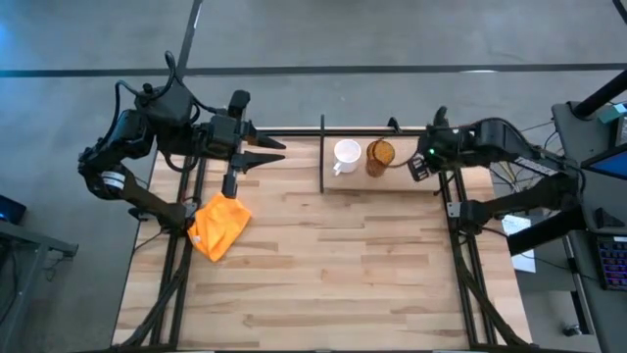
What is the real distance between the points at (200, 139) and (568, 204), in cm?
76.4
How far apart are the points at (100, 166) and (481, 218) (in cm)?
93.3
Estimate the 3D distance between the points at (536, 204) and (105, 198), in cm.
99.7
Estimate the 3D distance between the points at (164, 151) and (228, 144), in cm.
12.8
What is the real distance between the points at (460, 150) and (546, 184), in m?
0.27
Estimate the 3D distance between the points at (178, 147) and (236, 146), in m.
0.09
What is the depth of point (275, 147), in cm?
56.0
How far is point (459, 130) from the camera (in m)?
0.65
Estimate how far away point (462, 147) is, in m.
0.62
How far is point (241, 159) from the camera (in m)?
0.52
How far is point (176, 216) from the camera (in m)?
0.89
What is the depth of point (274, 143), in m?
0.55
